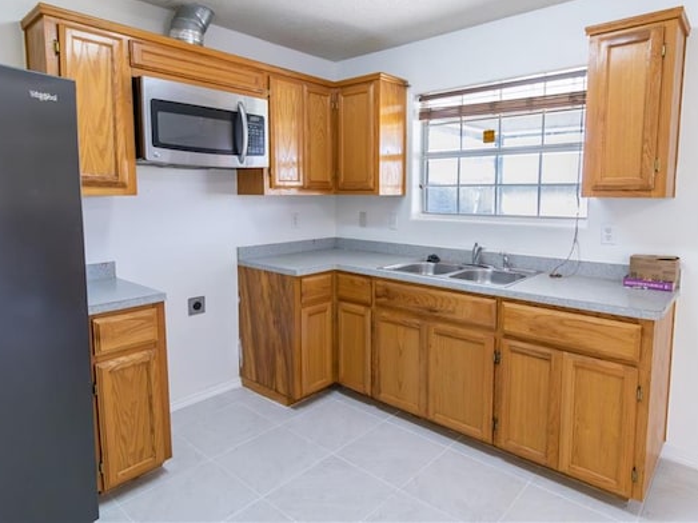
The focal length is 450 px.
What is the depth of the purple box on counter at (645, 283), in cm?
221.9
